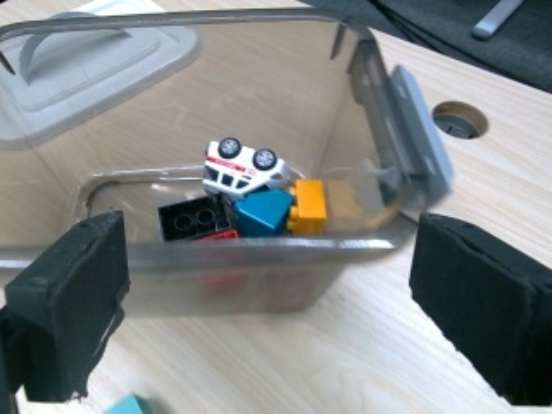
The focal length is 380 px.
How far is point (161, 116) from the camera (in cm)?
28.6
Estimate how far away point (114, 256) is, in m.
0.086
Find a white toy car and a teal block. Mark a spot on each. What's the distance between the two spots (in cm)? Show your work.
White toy car: pixel (245, 169), depth ≈ 26.8 cm
Teal block: pixel (263, 209), depth ≈ 26.0 cm
Offset across the image ≈ 3.1 cm
Depth offset = 26.8 - 26.0 = 0.8 cm
Distance = sqrt(offset across the image^2 + depth offset^2) = sqrt(3.1^2 + 0.8^2) = 3.2 cm
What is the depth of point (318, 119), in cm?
26.9
